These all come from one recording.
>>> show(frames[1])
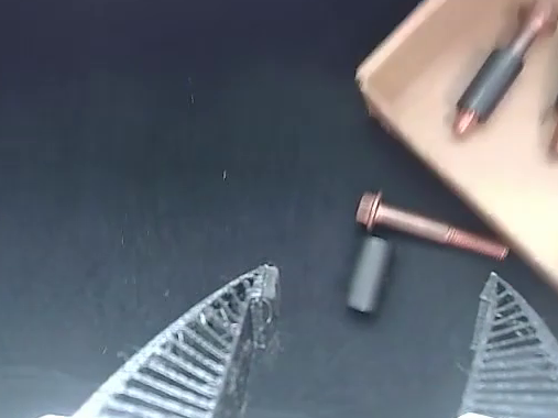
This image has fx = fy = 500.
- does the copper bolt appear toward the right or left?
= right
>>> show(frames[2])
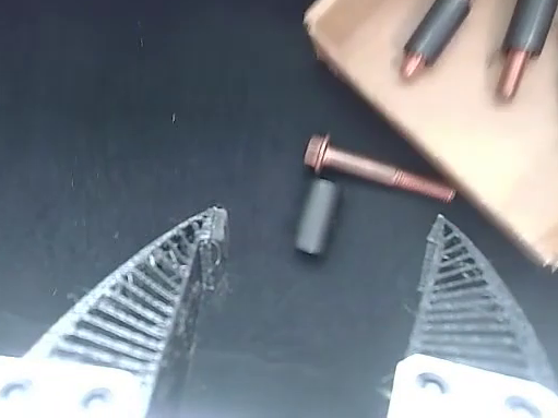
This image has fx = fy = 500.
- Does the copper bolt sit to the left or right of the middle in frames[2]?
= right
